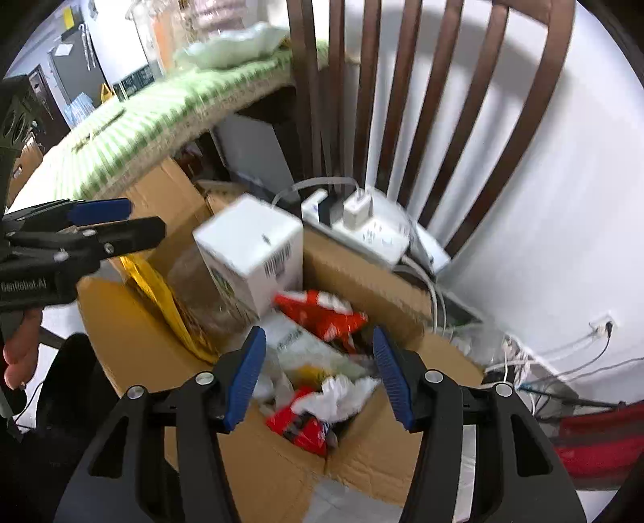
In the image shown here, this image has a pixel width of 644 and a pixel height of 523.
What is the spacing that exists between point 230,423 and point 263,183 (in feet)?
3.575

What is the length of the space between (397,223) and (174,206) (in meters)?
0.364

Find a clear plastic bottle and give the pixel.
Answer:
(205, 297)

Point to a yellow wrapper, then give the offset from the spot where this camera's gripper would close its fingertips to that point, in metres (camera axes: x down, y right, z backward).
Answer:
(160, 297), offset (-0.004, -0.166, -0.087)

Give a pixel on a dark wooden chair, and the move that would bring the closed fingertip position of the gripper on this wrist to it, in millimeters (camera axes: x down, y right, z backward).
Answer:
(402,100), offset (-266, 112, -143)

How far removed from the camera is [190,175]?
112.7cm

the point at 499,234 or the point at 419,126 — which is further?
the point at 499,234

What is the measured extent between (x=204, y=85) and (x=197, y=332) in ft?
1.078

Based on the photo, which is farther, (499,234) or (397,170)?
(499,234)

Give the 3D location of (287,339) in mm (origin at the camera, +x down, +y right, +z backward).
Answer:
(74, -33, -241)

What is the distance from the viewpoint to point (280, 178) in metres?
0.922

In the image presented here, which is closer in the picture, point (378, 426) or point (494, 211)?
point (378, 426)

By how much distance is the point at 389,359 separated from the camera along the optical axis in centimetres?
9.0

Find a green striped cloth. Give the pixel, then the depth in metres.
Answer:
[133,133], 0.205 metres

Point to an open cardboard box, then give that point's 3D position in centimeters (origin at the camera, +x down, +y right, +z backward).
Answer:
(141, 342), at (7.1, -16.7, -17.8)

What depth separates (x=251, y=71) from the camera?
0.877ft

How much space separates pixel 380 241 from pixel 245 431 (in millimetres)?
374

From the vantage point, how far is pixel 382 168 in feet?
1.253

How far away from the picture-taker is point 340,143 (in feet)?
1.315

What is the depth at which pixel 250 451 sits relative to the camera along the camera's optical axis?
0.470 ft

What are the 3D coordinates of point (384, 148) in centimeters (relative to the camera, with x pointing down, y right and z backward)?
(-18.5, 10.0, -34.7)

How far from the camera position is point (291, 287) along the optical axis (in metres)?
0.249

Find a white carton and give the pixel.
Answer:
[252, 250]
